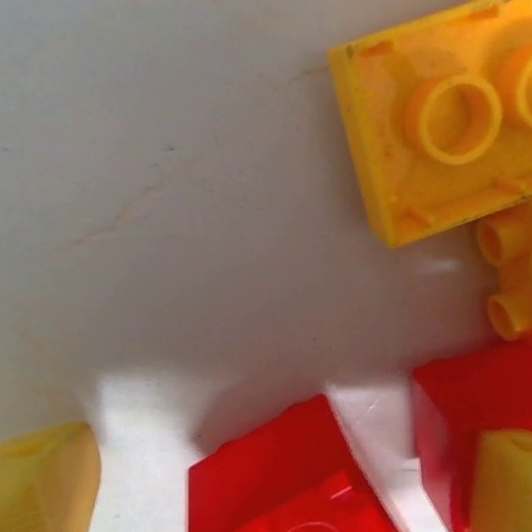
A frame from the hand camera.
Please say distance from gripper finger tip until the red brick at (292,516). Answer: About 14 millimeters.
